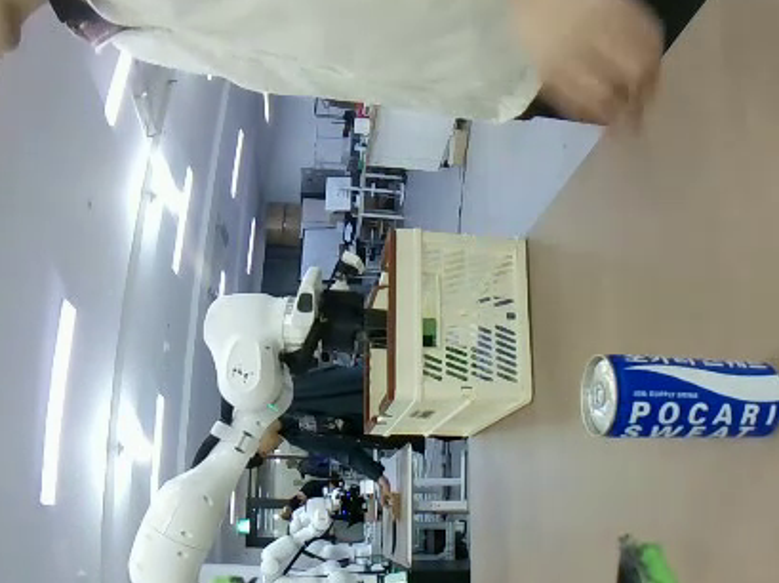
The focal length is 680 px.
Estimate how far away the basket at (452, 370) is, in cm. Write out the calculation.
True size ≈ 20.3 cm
Edges: (387, 332), (528, 332)
Size in the image = 528 − 387 = 141 px
Distance from the camera = focal length × true size ÷ size in the image = 680 × 20.3 ÷ 141 = 97.9 cm
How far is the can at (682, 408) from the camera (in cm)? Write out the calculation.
True size ≈ 5.0 cm
Edges: (682, 359), (682, 437)
Size in the image = 437 − 359 = 78 px
Distance from the camera = focal length × true size ÷ size in the image = 680 × 5.0 ÷ 78 = 43.6 cm
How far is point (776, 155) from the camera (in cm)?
43.9
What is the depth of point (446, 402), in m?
0.959
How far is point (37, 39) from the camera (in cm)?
228.9
